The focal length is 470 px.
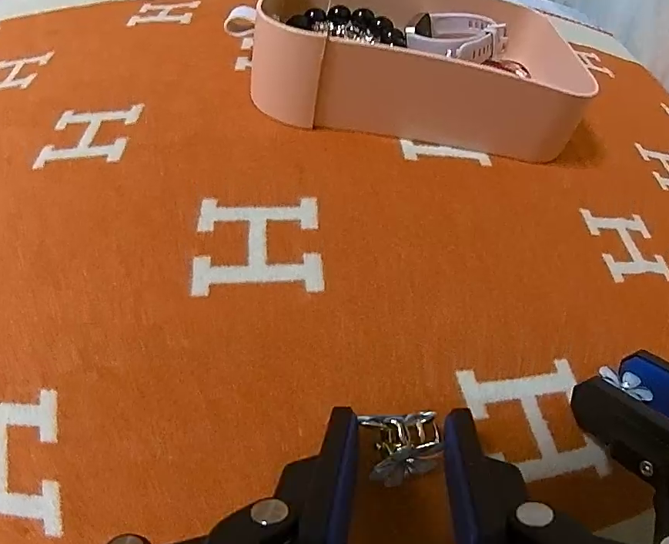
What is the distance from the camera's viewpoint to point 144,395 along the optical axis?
0.132 meters

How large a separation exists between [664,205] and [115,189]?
0.965 ft

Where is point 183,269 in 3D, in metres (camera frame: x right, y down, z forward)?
(-0.053, -0.001, 0.162)

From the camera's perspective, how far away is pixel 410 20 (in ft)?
0.931

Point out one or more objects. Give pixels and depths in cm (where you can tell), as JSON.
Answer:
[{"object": "white watch", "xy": [458, 38]}, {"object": "pink tray", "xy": [435, 90], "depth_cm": 20.1}, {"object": "orange blanket", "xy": [126, 261], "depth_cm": 16.1}, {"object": "small silver flower hair clip", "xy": [402, 449], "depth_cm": 12.1}]

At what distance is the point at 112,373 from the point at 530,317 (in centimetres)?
14.8

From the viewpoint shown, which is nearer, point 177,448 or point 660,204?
point 177,448

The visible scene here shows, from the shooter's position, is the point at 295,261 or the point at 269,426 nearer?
the point at 269,426

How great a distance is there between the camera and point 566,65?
0.239 m

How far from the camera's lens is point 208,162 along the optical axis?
19.7cm

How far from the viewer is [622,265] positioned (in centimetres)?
19.4

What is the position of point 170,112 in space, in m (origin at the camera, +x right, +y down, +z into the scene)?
(-0.083, -0.079, 0.217)

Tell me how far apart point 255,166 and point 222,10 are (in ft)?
0.602

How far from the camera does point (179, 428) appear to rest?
0.421 feet

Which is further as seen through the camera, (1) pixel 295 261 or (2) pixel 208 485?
(1) pixel 295 261

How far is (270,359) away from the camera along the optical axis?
0.145 meters

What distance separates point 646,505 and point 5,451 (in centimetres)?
21.4

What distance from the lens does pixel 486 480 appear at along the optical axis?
0.276 ft
